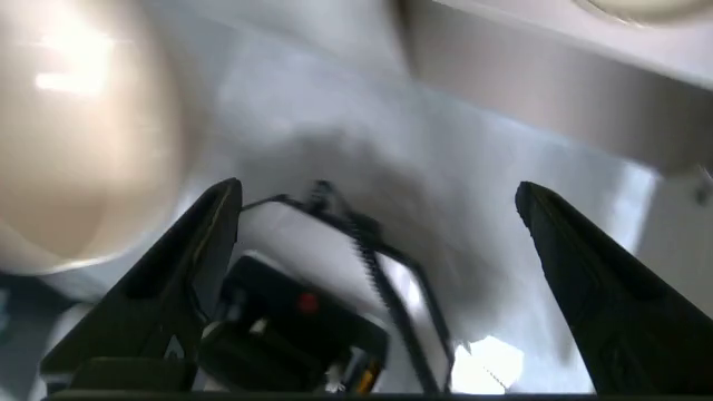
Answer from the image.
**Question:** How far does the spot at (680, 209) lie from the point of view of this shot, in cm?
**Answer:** Its depth is about 45 cm.

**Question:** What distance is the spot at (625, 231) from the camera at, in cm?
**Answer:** Its depth is about 60 cm.

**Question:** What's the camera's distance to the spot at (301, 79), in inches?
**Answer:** 31 in, roughly.

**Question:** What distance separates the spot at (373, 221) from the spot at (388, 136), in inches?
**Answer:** Estimated: 7 in.

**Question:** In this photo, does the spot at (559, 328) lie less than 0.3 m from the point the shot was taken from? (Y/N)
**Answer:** N

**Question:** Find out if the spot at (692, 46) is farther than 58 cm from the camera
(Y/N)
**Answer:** N

